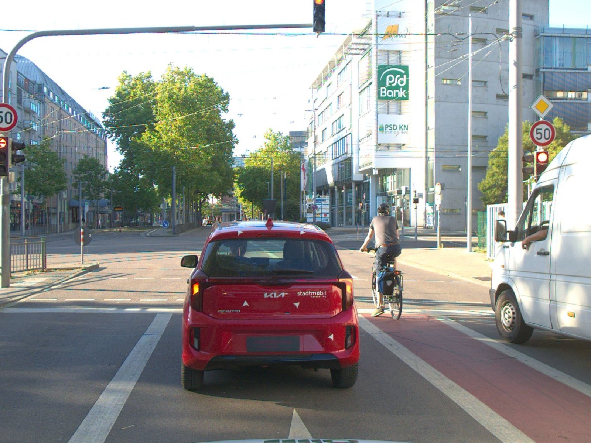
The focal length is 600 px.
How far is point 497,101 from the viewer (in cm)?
6461

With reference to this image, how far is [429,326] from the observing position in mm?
8965

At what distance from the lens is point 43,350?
688 cm

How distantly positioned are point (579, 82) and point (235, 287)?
70.3 meters

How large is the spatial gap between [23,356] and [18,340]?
914 millimetres

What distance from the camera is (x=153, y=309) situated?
33.2 ft

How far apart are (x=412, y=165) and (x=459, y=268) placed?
5010 centimetres

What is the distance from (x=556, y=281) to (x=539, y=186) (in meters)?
1.21

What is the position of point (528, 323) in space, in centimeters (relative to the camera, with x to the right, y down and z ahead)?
(298, 124, 771)

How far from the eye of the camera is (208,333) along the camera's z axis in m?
5.00

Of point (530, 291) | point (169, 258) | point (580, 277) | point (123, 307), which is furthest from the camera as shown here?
point (169, 258)

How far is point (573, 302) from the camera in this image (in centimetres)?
657

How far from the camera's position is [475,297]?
12.4 metres

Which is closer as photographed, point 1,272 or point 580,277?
point 580,277

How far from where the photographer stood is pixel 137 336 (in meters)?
7.74

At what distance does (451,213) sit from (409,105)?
13092 mm

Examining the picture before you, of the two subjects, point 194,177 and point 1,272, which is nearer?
point 1,272

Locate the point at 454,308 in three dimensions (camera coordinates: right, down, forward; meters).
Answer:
(2.87, 1.51, 10.90)

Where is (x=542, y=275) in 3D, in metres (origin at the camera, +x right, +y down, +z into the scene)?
(2.96, 0.61, 7.24)

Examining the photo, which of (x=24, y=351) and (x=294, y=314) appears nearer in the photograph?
(x=294, y=314)

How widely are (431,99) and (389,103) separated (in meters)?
5.33

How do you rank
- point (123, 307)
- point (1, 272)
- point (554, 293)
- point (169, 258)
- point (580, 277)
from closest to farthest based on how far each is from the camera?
point (580, 277) → point (554, 293) → point (123, 307) → point (1, 272) → point (169, 258)

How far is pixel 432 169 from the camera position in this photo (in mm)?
62609
